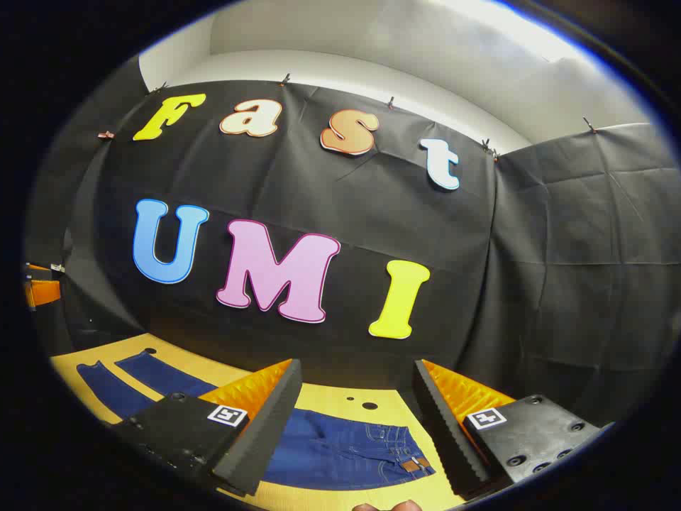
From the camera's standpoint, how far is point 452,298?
74.3 centimetres

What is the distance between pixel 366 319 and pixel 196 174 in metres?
0.837

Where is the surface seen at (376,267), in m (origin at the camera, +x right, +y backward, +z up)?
(0.112, -0.705, -0.042)

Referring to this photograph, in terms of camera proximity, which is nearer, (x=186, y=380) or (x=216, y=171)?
(x=186, y=380)

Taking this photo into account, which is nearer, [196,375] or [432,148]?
[196,375]

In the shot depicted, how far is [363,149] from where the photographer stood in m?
0.731

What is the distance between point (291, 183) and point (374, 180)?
272 millimetres

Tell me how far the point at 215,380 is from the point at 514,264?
1.129m

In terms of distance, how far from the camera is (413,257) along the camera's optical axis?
2.374 ft

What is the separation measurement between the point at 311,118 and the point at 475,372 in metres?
1.280

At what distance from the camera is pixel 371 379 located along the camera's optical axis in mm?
695

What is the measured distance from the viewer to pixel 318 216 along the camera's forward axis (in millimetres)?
681

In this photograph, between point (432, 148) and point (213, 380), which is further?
point (432, 148)

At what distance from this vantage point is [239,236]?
64.5 cm

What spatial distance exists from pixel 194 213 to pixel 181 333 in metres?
0.487

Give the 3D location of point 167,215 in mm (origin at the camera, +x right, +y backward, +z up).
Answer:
(-638, -639, 169)

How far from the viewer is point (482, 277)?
77.1 centimetres

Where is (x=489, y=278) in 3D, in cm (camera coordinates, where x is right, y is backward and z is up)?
(57.8, -73.9, -9.9)

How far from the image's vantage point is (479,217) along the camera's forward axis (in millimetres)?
785

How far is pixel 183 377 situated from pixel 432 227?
1.012m

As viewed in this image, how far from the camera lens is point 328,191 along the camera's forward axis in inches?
27.49
